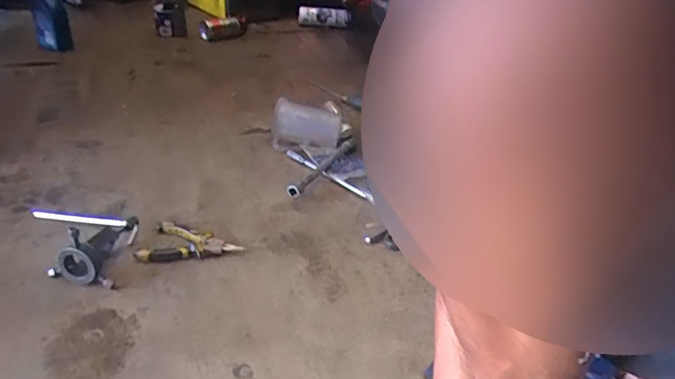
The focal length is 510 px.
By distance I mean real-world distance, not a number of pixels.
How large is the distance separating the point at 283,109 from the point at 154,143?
0.970 ft

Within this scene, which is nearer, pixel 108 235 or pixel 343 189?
pixel 108 235

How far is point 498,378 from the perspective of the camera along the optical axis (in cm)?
30.5

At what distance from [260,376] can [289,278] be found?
169 millimetres

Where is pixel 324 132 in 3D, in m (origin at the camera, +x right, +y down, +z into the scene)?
(-0.027, -0.121, 1.083)

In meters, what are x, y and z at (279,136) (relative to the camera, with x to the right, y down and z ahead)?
(-0.124, -0.114, 1.090)

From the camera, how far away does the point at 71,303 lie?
0.67 metres

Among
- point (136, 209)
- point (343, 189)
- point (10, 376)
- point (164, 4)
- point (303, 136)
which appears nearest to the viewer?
point (10, 376)

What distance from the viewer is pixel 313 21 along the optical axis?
2.12 metres

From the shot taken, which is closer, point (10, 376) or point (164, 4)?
point (10, 376)

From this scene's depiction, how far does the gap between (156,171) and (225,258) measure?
0.33 m

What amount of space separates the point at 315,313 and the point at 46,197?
0.59 m

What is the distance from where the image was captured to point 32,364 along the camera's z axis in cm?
58.3

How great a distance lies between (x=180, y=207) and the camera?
878 mm

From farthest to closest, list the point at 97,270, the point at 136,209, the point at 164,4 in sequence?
1. the point at 164,4
2. the point at 136,209
3. the point at 97,270

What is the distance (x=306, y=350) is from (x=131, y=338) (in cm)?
21.2

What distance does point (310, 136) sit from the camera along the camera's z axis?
1.09m

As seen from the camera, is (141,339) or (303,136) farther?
(303,136)

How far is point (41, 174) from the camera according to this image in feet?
3.33

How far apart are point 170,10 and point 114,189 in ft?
4.83

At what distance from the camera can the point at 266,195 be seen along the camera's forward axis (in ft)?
3.07

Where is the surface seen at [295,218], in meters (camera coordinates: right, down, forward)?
(-0.071, 0.050, 0.865)

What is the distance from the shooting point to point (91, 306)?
664 mm
